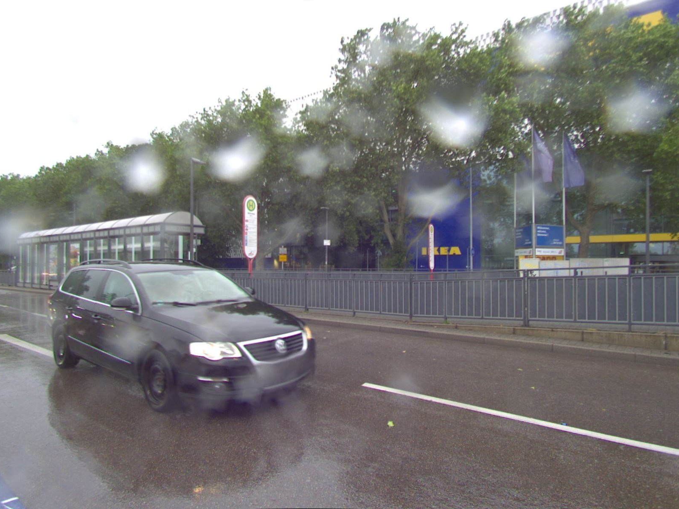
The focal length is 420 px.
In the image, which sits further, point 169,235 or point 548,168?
point 548,168

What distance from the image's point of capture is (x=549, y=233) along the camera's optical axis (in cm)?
3082

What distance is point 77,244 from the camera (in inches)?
738

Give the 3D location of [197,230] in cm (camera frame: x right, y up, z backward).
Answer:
(-536, 87, -1568)

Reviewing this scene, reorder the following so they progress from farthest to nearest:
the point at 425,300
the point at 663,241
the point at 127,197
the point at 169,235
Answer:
the point at 127,197 > the point at 663,241 > the point at 169,235 > the point at 425,300

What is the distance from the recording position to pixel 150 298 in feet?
19.3

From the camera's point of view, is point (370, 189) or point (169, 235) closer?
point (169, 235)

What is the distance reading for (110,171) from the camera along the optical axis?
52.6m

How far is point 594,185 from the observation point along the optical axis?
34199mm

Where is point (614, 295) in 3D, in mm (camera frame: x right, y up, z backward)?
(4174, -612, -6767)

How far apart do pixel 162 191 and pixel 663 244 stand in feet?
173

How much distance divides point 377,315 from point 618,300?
4.35 meters

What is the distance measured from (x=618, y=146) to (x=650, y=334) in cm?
2755

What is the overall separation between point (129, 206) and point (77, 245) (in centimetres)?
4262

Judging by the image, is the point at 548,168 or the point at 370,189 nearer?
the point at 548,168

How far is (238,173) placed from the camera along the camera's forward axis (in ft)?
121

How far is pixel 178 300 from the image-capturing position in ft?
19.7

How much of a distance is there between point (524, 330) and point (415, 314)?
203cm

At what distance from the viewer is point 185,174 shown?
3847cm

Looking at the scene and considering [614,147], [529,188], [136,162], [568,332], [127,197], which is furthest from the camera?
[127,197]

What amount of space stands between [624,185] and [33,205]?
2727 inches

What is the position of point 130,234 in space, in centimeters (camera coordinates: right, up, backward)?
(-807, 75, -1586)

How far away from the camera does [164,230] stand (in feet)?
47.5
